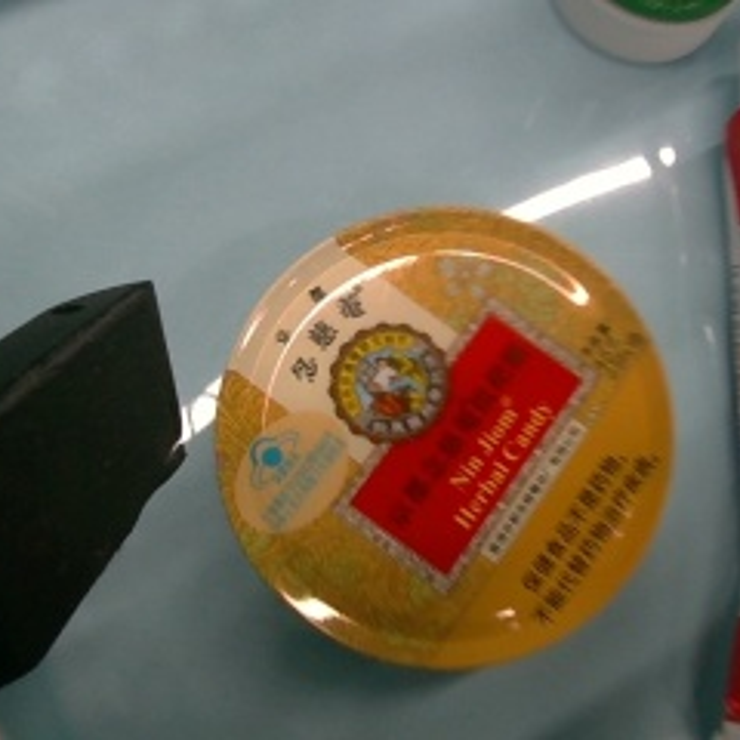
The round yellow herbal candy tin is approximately 0.069 meters in width.
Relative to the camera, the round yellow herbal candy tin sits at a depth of 0.101 meters.
